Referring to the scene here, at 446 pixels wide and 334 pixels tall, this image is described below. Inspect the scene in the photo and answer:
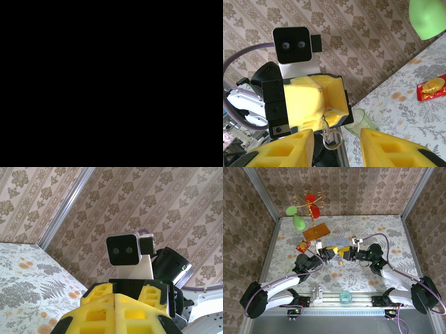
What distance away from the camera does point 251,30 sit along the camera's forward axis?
0.62m

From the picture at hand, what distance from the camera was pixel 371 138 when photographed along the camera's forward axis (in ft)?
0.24

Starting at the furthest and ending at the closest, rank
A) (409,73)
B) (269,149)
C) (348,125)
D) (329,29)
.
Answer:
1. (329,29)
2. (409,73)
3. (348,125)
4. (269,149)

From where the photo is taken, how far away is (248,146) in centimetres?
114.8

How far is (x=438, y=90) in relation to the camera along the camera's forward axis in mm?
395

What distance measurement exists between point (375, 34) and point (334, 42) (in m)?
0.21

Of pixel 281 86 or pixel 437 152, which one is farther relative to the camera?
pixel 437 152

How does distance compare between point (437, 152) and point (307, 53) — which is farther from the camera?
point (437, 152)

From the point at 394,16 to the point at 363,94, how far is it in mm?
429

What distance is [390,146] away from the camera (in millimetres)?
72

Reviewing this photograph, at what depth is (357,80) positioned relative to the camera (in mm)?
737

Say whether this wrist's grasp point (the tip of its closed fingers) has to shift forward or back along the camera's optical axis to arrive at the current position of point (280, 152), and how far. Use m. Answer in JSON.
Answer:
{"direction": "back", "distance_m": 0.021}

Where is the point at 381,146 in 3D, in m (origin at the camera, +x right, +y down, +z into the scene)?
(0.024, 0.032, 0.069)

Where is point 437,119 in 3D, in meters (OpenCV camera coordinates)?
(0.265, 0.094, 0.349)

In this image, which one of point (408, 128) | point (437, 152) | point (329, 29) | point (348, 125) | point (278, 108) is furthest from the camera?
point (329, 29)

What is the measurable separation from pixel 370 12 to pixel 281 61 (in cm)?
62.2

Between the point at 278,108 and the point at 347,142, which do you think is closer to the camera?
the point at 278,108

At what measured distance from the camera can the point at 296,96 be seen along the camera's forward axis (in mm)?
99

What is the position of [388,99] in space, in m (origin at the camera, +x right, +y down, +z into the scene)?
(0.213, 0.064, 0.543)

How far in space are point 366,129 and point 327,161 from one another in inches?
16.66

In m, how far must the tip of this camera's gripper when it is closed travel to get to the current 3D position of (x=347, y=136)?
0.48

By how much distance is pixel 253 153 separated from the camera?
0.06 metres

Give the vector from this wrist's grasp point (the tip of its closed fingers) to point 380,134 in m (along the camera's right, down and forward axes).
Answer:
(0.025, -0.006, -0.015)

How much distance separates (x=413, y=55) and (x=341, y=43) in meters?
0.39

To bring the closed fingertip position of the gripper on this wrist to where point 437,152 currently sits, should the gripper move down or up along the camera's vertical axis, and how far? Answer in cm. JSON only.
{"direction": "down", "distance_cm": 11.7}

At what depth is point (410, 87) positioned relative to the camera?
507 mm

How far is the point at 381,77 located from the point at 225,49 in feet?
2.56
